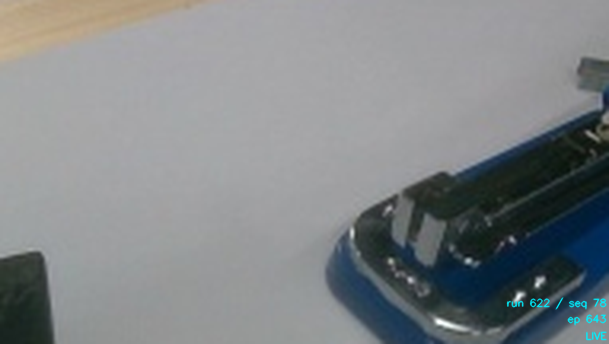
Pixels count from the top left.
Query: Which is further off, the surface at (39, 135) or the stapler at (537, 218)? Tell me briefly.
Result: The surface at (39, 135) is further.
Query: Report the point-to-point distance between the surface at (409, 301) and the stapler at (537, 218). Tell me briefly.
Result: Around 1.7 in.
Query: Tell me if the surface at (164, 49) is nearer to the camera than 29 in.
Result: yes
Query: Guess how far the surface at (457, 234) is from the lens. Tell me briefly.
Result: It's roughly 6.6 in from the lens.
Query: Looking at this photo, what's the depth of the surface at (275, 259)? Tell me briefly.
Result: I'd say 8.0 in.
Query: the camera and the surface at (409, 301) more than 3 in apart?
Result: yes
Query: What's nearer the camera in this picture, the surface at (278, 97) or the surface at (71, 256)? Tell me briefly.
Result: The surface at (71, 256).
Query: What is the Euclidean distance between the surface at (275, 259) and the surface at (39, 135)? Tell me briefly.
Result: About 4.0 in.
